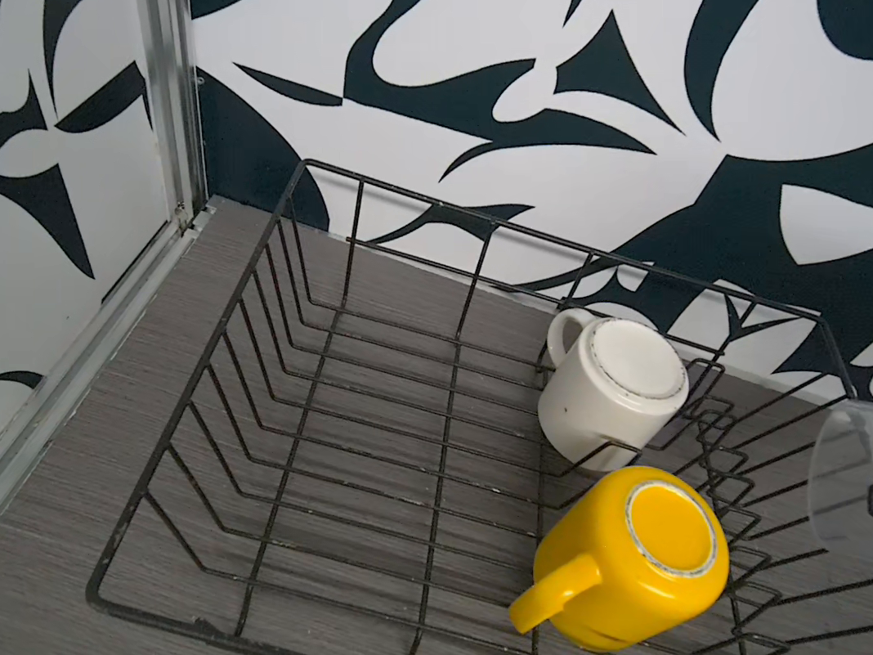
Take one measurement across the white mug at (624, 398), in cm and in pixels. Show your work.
Actual size ~ 8.8 cm
Opposite edges: (549, 381), (676, 410)
Size in the image = sqrt((676 - 549)**2 + (410 - 381)**2) = 130 px
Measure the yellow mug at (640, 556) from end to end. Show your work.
Actual size ~ 10.8 cm
Opposite edges: (564, 634), (700, 497)
Size in the image = sqrt((700 - 564)**2 + (634 - 497)**2) = 193 px
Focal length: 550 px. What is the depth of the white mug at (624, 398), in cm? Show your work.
Depth = focal length * actual size / size in the image = 550 * 8.8 / 130 = 37.2 cm
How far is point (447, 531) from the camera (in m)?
0.396
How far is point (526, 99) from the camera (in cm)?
46.5
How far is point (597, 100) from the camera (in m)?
0.455
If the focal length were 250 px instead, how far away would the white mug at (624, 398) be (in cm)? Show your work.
Depth = focal length * actual size / size in the image = 250 * 8.8 / 130 = 16.9 cm
